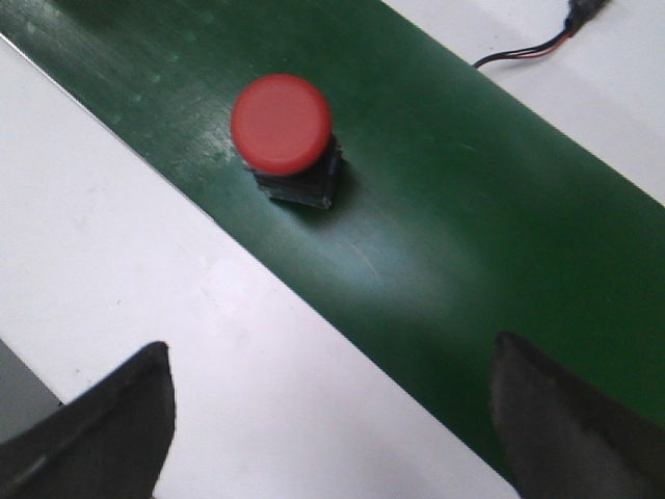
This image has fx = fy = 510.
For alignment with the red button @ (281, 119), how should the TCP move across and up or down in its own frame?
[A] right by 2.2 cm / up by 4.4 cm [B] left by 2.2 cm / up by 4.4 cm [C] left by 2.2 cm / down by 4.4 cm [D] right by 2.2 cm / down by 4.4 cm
B
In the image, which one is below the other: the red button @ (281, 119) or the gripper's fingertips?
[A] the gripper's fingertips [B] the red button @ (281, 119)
A
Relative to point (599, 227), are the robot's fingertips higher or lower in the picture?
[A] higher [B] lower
B
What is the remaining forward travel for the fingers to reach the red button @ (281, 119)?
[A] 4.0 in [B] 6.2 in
A
